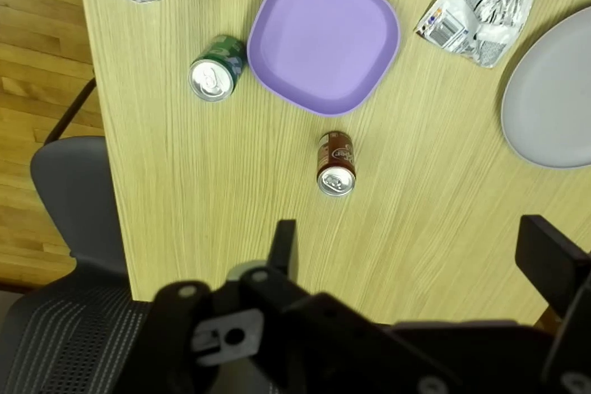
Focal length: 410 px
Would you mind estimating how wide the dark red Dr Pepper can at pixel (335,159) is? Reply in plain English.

The dark red Dr Pepper can at pixel (335,159) measures 5.3 cm across.

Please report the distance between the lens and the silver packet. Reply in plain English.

In camera coordinates, the silver packet has a depth of 52.3 cm.

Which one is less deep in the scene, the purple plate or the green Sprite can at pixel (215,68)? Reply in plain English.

Weighing the purple plate against the green Sprite can at pixel (215,68) for camera distance, the nearer is the green Sprite can.

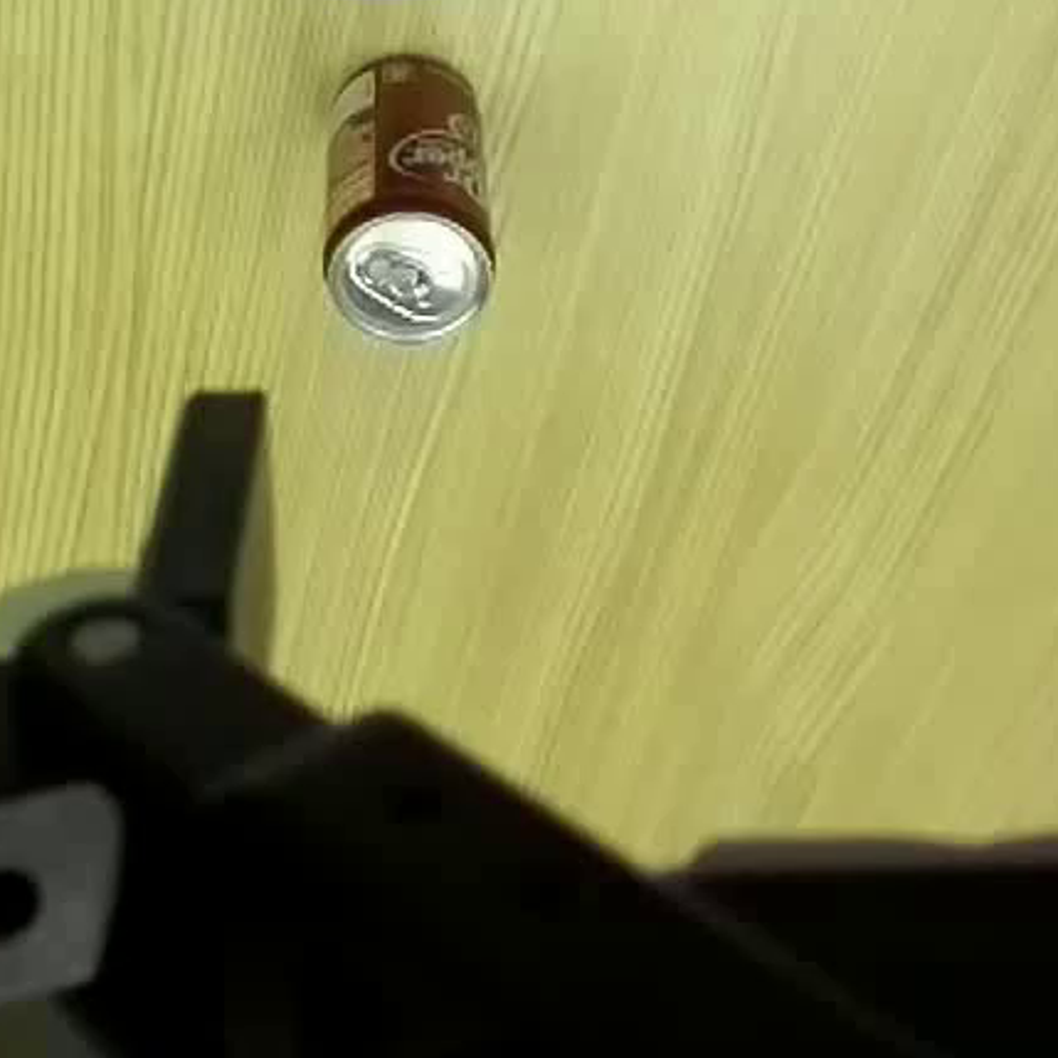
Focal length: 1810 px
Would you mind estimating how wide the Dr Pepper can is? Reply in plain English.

The Dr Pepper can measures 5.3 cm across.

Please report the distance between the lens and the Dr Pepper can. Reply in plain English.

In camera coordinates, the Dr Pepper can has a depth of 59.3 cm.

